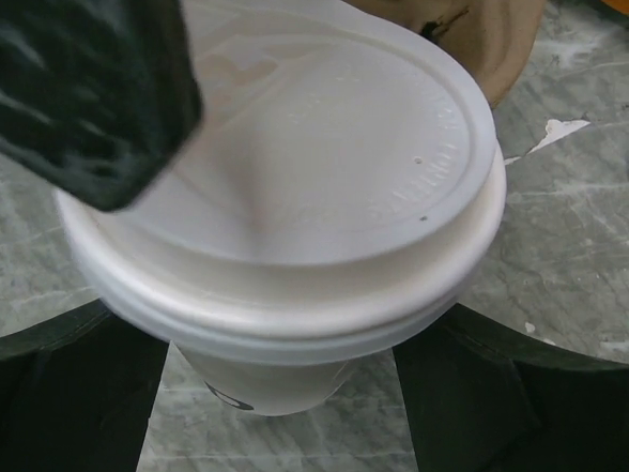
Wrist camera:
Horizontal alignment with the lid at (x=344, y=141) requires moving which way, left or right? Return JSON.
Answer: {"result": "right"}
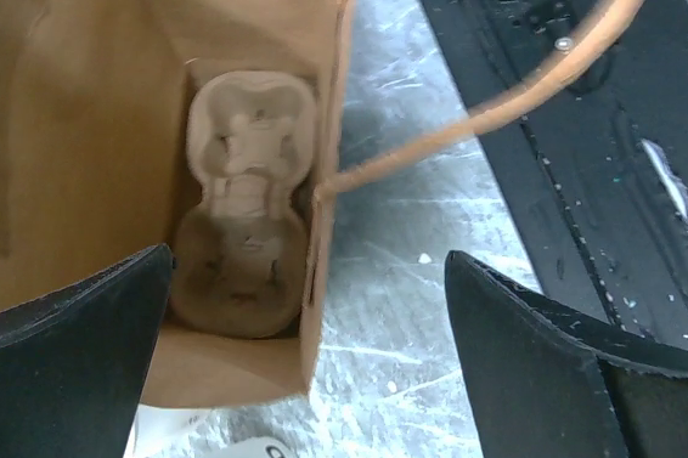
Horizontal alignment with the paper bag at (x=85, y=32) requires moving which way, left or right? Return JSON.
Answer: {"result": "left"}
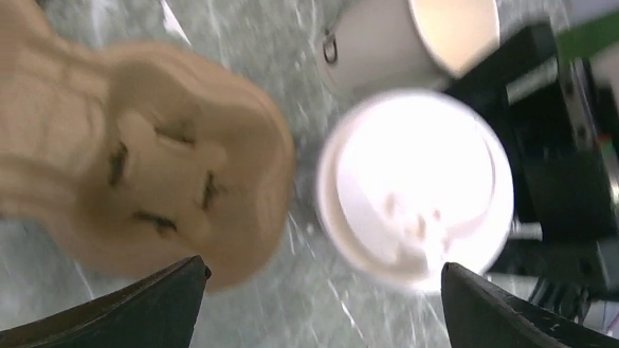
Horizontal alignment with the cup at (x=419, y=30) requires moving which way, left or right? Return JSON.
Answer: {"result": "right"}
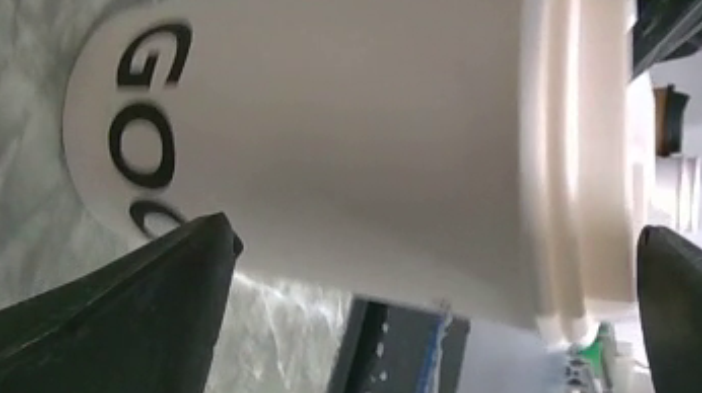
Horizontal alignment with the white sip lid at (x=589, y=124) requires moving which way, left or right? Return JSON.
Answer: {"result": "right"}
